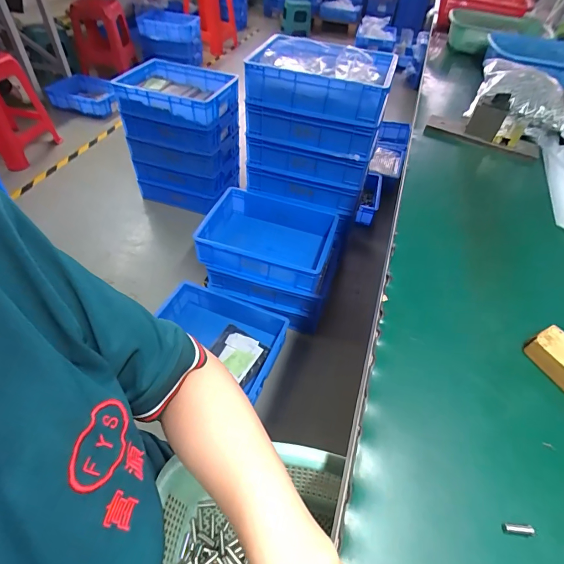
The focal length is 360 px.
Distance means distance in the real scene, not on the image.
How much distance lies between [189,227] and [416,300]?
148.6 cm

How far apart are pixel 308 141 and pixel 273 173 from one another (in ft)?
0.550

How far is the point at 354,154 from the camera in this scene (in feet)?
3.507

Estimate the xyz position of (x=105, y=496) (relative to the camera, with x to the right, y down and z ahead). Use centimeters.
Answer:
(-9.6, 11.6, 19.5)

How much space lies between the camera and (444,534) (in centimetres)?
27.0

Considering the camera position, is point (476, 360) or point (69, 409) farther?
point (476, 360)

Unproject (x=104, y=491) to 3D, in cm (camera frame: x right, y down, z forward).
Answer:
(-9.6, 11.3, 19.5)

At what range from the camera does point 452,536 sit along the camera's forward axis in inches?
10.60

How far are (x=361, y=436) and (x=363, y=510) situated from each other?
0.054 meters

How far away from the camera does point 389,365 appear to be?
357 millimetres

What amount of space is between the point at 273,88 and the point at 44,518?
1.070 m

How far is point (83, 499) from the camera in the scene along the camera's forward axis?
0.186 meters

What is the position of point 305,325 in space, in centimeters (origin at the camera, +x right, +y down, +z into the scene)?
(8.1, 14.5, 121.4)

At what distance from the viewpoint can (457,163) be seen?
0.652m

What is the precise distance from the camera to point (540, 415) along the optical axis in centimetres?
33.8

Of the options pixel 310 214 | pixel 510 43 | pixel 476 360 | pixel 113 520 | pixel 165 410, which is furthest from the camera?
pixel 310 214

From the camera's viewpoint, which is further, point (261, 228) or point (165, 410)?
point (261, 228)

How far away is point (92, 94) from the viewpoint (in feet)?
7.079

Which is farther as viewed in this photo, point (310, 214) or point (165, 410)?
point (310, 214)

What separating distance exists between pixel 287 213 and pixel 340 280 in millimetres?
388

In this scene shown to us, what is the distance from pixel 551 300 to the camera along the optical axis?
1.483 ft

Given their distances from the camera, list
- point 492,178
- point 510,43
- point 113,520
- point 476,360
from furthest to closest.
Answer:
1. point 510,43
2. point 492,178
3. point 476,360
4. point 113,520

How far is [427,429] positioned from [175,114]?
137.0 centimetres
